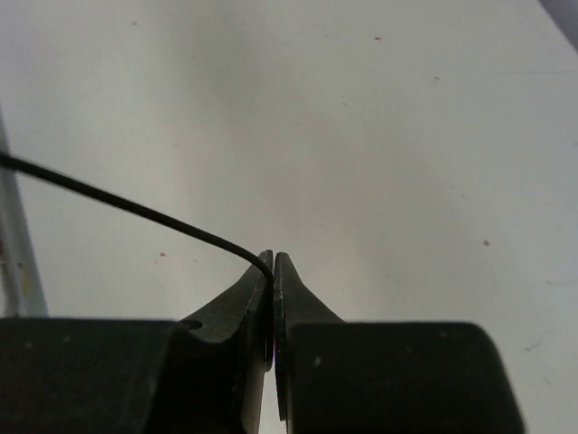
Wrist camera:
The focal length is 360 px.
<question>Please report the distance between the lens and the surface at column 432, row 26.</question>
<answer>Around 44.8 centimetres.</answer>
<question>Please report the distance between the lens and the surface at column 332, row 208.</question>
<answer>Around 40.3 centimetres.</answer>
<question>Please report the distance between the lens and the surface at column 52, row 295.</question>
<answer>Around 40.7 centimetres.</answer>
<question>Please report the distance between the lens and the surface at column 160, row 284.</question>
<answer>Around 39.9 centimetres.</answer>
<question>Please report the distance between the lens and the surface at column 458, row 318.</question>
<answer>Around 36.4 centimetres.</answer>
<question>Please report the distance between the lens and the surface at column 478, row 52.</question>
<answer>Around 43.4 centimetres.</answer>
